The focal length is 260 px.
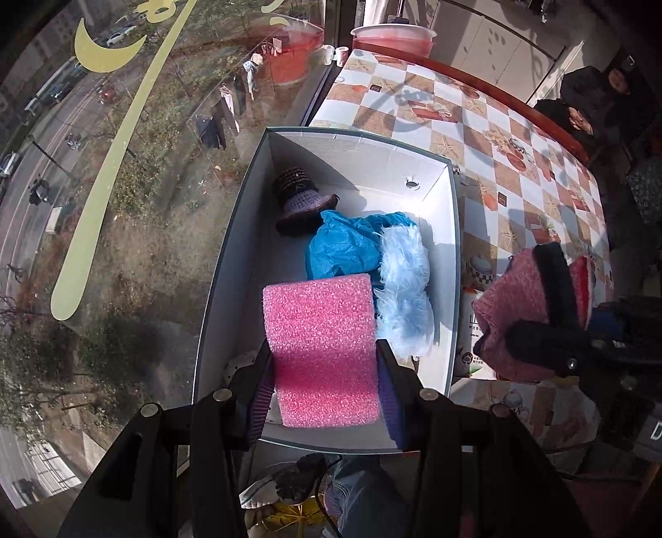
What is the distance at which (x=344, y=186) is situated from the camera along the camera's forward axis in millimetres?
315

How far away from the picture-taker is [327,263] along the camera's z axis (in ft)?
0.798

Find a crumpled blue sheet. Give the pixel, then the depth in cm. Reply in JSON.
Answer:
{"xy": [344, 244], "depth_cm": 23.5}

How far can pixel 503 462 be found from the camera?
4.2 centimetres

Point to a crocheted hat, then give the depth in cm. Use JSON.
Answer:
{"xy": [302, 199], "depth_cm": 26.5}

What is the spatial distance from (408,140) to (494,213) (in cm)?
18.1

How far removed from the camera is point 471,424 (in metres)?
0.062

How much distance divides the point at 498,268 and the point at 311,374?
0.332m

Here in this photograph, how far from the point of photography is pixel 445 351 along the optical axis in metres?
0.195

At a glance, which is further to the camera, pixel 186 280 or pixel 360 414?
pixel 186 280

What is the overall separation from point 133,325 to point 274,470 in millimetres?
901

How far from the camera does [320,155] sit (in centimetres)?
26.8

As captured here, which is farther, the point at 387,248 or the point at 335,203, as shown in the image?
the point at 335,203

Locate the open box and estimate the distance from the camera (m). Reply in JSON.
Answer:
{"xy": [451, 232], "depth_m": 0.218}

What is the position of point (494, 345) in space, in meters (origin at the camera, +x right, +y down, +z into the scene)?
(0.074, 0.028, 0.091)

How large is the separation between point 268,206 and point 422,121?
31.7cm

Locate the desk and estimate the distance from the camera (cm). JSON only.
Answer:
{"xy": [517, 137], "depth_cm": 37.5}

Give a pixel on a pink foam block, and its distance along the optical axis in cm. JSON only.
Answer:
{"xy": [323, 344], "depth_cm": 10.6}

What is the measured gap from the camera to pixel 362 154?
25.8cm

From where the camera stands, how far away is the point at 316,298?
10.7 cm

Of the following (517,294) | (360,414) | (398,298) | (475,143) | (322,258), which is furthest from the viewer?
(475,143)

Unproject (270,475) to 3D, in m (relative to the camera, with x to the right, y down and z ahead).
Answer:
(-0.181, 0.644, 0.656)
